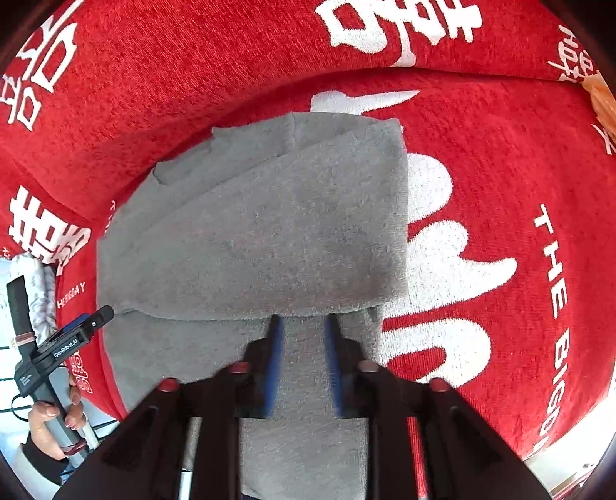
What's the depth to point <441, 110>?
[1] 11.3 inches
[2] 6.6 inches
[3] 19.5 inches
[4] 3.8 inches
-> [2] 6.6 inches
So how far is point <195, 162> from point <392, 195>?
[1] 9.3 inches
[2] 4.4 inches
-> [1] 9.3 inches
closer one? point <392, 195> / point <365, 71>
[1] point <392, 195>
[2] point <365, 71>
-> [1] point <392, 195>
Which is farther out, point <189, 400> or point <195, 162>?
[1] point <195, 162>
[2] point <189, 400>
-> [1] point <195, 162>
